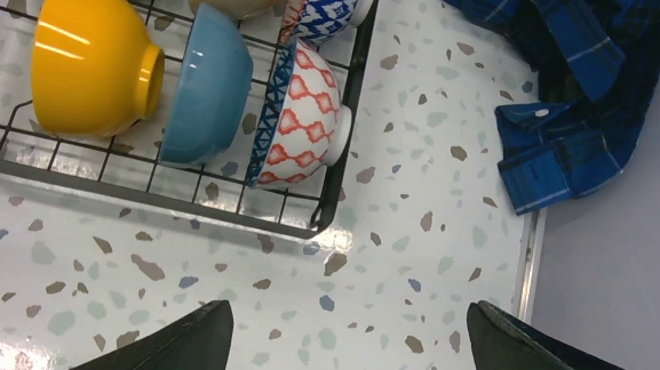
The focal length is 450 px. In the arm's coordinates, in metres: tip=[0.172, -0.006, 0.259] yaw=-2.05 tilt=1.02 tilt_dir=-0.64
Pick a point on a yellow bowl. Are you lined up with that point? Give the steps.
Yellow bowl: at (97, 70)
Where the gripper would land if lowered vertically: (278, 305)
Gap right in the image ≈ -0.125 m
Gap up in the image ≈ 0.145 m
Image right, in the arm's axes = (cos(yaw), sin(yaw)) = (cos(-2.05), sin(-2.05)) = (-0.461, -0.887)
Image up, in the arm's axes = (-sin(yaw), cos(yaw)) = (0.887, -0.461)
Move = gap right × image right + gap up × image up = -0.125 × (-0.461, -0.887) + 0.145 × (0.887, -0.461) = (0.186, 0.044) m
New position = tip + move = (0.172, -0.006) + (0.186, 0.044) = (0.358, 0.038) m
Distance to move = √(0.186² + 0.044²) = 0.191 m
Lined up (within 0.02 m)? 0.191 ≥ 0.02, so no
